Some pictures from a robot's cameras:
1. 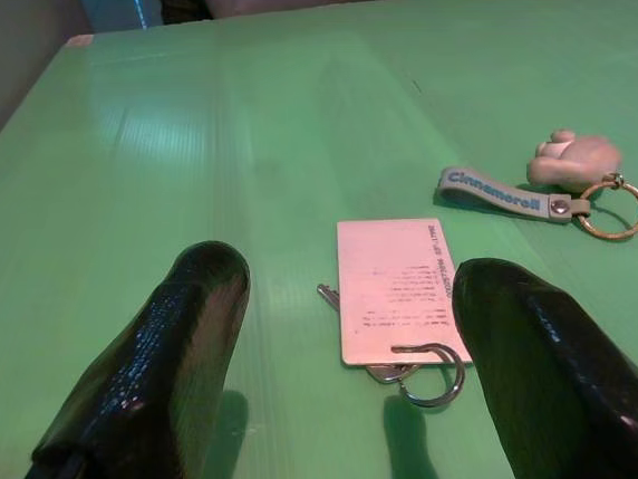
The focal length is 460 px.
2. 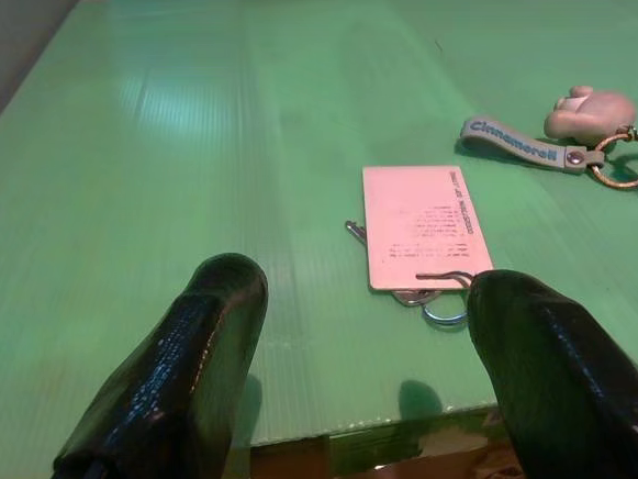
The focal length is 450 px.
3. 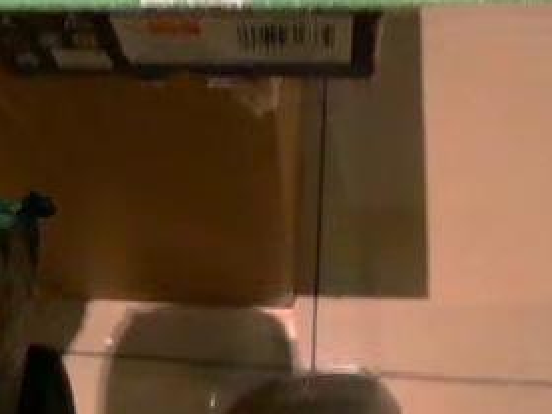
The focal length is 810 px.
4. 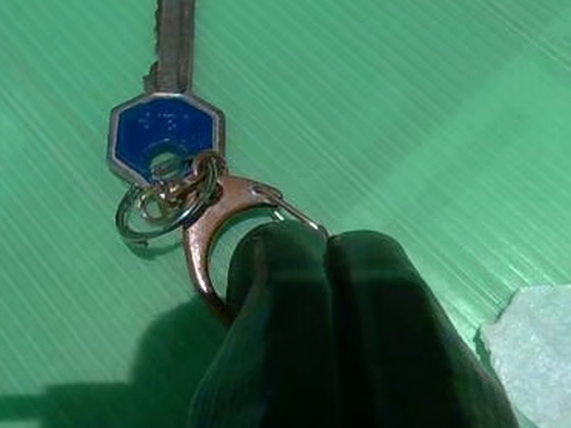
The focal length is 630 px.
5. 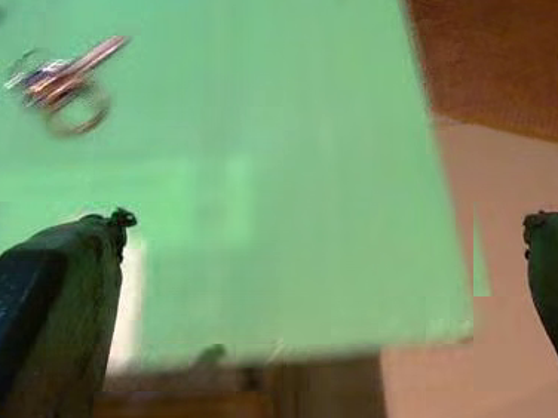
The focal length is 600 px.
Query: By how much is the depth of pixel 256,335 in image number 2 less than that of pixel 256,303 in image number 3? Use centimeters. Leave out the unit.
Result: 65.4
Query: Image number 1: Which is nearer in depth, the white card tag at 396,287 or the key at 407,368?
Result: key
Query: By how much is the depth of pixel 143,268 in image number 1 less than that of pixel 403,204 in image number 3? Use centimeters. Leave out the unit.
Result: 59.3
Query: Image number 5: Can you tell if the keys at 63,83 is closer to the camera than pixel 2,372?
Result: no
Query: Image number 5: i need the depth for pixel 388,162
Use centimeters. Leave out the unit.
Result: 22.6
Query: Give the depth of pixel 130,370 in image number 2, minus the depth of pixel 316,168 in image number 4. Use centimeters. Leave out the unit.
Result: -6.8
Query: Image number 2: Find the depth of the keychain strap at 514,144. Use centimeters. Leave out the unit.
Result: 22.7
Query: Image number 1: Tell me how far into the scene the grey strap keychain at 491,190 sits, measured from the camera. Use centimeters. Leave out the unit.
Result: 22.3
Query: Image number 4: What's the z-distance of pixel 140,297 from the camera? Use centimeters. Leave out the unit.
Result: 12.1
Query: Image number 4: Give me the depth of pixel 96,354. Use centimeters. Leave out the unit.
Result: 11.8
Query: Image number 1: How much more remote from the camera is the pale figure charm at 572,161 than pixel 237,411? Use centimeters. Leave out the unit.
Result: 6.7
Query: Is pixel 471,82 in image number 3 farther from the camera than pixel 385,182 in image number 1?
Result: yes
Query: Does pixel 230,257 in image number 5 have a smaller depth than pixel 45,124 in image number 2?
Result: yes
